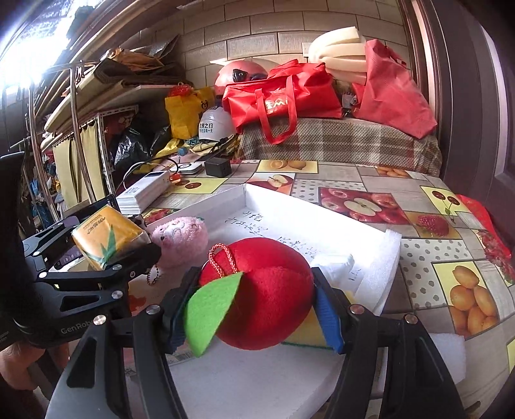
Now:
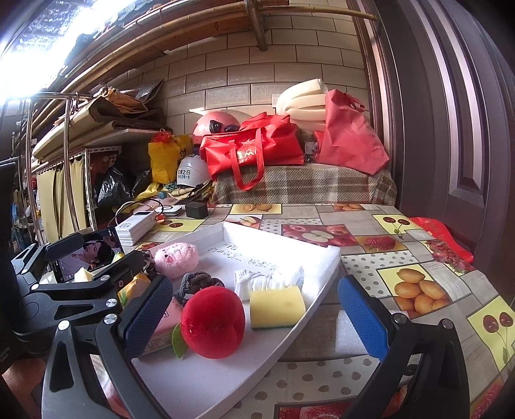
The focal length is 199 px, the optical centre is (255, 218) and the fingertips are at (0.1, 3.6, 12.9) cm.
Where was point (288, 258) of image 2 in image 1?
[333, 240]
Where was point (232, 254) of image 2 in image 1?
[256, 227]
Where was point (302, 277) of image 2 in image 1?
[352, 271]
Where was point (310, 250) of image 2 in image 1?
[359, 232]
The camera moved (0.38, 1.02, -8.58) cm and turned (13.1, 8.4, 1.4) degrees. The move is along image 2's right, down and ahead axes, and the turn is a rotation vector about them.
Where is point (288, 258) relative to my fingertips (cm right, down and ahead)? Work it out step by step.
Match in image 1: (333, 240)
Lens distortion: small
Without the rotation = (333, 240) rotated by (-13.1, -8.4, -1.4) degrees = (305, 284)
Disparity in y = 284 - 258 = 26 px
Pixels from centre = 284 - 218 = 66 px
Depth = (focal length * move down - pixels from centre * move ahead) / disparity = (199 * 1.02 - 66 * (-8.58)) / 26 = (202.98 - (-566.28)) / 26 = 769.26 / 26 = 29.6 cm
Right of the camera ≈ 5.1 cm
Down from the camera ≈ 6.1 cm
From the fingertips = (right, down, depth) - fingertips = (5.1, 6.1, 29.6) - (0.1, 3.6, 12.9) = (5.0, 2.5, 16.7) cm
Between the fingers? no
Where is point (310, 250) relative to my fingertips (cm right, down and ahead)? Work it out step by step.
Match in image 1: (359, 232)
Lens distortion: large, but it mostly cancels out here
Without the rotation = (359, 232) rotated by (-13.1, -8.4, -1.4) degrees = (328, 275)
Disparity in y = 275 - 250 = 25 px
Pixels from centre = 275 - 218 = 57 px
Depth = (focal length * move down - pixels from centre * move ahead) / disparity = (199 * 1.02 - 57 * (-8.58)) / 25 = (202.98 - (-489.06)) / 25 = 692.04 / 25 = 27.7 cm
Right of the camera ≈ 7.9 cm
Down from the camera ≈ 4.6 cm
From the fingertips = (right, down, depth) - fingertips = (7.9, 4.6, 27.7) - (0.1, 3.6, 12.9) = (7.8, 1.0, 14.8) cm
Between the fingers? no
